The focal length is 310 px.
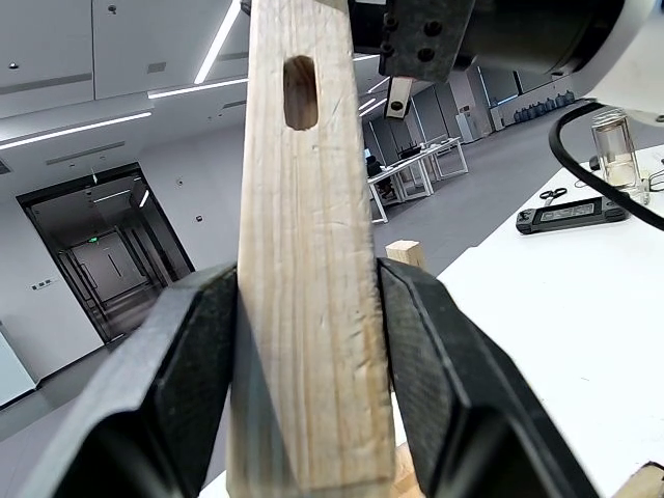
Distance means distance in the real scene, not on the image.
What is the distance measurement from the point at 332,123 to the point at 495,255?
73.7cm

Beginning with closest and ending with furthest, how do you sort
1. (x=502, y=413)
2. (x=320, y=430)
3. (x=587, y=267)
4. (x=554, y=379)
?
(x=502, y=413) < (x=320, y=430) < (x=554, y=379) < (x=587, y=267)

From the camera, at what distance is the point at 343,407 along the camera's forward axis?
0.073 m

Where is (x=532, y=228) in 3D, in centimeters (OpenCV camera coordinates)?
(48.3, -7.3, 73.8)

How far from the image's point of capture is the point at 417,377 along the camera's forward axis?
0.215 feet

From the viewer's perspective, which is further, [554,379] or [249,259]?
[554,379]

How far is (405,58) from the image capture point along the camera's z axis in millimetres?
136

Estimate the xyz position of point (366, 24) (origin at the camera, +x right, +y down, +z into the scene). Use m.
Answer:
(0.017, -0.100, 0.134)

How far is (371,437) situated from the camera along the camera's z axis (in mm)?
72

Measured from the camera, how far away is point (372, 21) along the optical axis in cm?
13.3

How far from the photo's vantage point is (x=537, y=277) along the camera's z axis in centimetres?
58.0

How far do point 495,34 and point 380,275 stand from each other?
0.126 m

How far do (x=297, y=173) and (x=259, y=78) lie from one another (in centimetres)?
3.4

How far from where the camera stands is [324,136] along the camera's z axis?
0.310ft

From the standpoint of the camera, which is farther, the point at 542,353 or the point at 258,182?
the point at 542,353

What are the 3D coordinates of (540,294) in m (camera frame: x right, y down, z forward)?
(0.362, 0.058, 0.535)

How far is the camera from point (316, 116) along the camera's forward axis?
0.336ft

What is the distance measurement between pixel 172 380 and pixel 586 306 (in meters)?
0.572

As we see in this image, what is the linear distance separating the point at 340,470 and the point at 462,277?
2.284 ft

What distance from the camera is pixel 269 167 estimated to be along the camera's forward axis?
9.2 centimetres

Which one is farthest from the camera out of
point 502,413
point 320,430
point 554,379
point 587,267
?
point 587,267

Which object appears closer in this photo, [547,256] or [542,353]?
[542,353]
